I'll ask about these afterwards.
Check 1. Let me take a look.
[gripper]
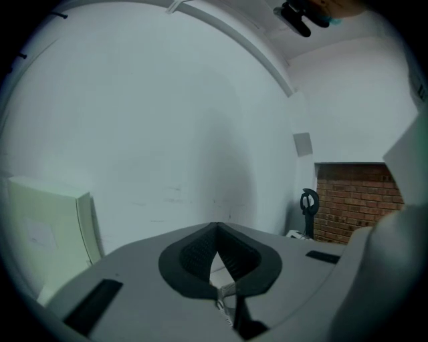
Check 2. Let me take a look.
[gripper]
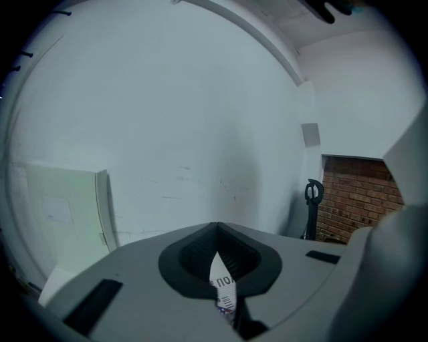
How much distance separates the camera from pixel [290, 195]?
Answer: 659 millimetres or so.
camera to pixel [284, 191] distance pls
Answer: It's roughly 600 millimetres from the lens.
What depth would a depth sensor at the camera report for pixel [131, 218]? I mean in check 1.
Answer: Pixel [131, 218] sits about 196 millimetres away.
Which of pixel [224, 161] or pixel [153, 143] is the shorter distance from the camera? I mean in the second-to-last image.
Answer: Pixel [153, 143] is closer.
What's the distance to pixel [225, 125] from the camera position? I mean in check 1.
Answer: That's 345 millimetres.
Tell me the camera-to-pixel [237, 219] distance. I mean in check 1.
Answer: Its depth is about 375 millimetres.
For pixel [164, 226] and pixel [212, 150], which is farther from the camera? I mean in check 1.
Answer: My answer is pixel [212, 150].
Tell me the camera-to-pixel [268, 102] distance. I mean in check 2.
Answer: It's 444 millimetres away.
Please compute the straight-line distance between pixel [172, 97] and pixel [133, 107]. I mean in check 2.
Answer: About 116 millimetres apart.
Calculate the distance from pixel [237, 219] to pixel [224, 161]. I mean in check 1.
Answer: Close to 233 millimetres.
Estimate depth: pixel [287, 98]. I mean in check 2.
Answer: Close to 557 millimetres.
